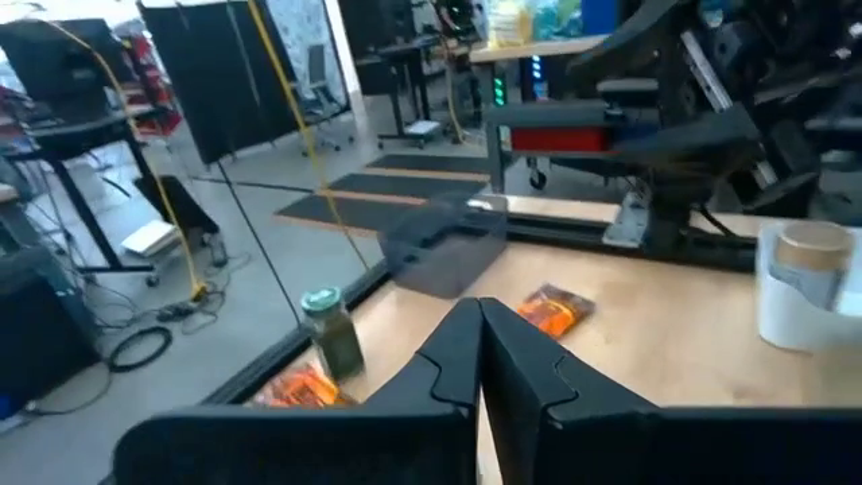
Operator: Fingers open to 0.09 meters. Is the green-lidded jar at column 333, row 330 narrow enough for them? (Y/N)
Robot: Y
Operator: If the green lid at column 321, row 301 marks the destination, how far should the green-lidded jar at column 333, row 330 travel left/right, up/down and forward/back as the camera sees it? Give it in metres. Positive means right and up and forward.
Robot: (-0.012, +0.033, -0.004)
